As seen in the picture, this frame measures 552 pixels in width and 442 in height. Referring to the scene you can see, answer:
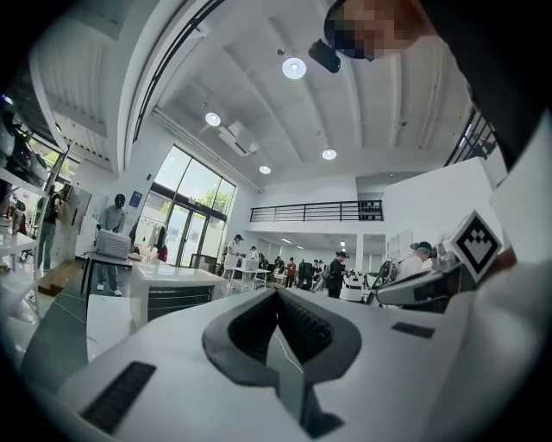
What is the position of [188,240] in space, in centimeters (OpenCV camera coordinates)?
(-343.1, 67.2, 462.6)

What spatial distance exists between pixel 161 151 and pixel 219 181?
2856 millimetres

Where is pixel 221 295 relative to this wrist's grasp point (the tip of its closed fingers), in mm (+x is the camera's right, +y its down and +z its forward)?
(-305, 349, 533)

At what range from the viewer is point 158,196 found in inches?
141.12

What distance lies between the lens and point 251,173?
6859mm

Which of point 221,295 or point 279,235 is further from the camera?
point 279,235

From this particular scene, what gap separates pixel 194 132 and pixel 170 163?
1.56 metres

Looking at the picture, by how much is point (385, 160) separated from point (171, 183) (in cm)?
914.3

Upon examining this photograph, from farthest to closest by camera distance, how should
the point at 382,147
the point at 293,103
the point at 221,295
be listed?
the point at 382,147 → the point at 293,103 → the point at 221,295

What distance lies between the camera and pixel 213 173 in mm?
5586

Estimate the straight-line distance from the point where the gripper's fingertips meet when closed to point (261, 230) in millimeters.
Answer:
6466

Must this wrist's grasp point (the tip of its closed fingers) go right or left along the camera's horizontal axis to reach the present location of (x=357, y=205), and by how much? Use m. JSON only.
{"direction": "right", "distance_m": 3.435}

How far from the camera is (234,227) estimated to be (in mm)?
6268

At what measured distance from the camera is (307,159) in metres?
6.00

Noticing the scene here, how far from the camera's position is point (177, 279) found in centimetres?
46.5

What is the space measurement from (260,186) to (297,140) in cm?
332.6

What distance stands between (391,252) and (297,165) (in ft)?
18.97

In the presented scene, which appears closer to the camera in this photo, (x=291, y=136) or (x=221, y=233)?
(x=291, y=136)

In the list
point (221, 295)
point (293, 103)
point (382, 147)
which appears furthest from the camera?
point (382, 147)

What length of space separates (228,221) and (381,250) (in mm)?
7494

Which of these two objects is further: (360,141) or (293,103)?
(360,141)

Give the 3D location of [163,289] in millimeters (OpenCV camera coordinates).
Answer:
(-442, 263, 391)

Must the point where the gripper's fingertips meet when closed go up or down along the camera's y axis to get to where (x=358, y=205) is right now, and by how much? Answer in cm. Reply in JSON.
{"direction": "up", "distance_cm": 77.5}

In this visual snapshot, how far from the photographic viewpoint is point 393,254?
2270 mm

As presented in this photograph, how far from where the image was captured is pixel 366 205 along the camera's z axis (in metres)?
4.62

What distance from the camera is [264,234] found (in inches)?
282.08

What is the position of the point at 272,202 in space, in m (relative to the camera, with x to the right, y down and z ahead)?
(-0.133, -1.123, 6.840)
